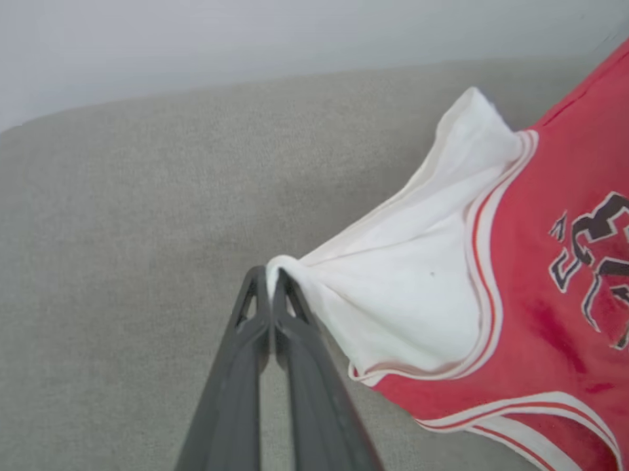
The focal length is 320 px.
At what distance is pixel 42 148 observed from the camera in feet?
0.964

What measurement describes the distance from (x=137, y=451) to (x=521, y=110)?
48.8cm

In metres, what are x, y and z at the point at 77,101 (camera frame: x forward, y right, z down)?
(0.415, -0.343, -0.196)

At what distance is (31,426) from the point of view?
7.89 inches

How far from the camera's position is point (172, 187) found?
0.286 m

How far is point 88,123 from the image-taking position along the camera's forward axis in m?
0.311

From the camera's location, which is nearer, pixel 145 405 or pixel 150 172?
pixel 145 405

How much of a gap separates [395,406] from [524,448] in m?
0.090

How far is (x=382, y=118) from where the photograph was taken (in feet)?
1.141

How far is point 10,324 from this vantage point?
0.736 feet

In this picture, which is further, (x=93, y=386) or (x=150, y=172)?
(x=150, y=172)

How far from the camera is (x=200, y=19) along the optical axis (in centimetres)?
37.6

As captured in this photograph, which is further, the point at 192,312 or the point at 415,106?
the point at 415,106

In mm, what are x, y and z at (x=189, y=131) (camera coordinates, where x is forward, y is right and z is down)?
(317, -130, -109)

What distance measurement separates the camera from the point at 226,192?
28.9 cm

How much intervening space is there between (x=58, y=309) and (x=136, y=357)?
0.079m

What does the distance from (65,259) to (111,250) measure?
0.040 meters

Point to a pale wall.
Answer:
(116, 46)
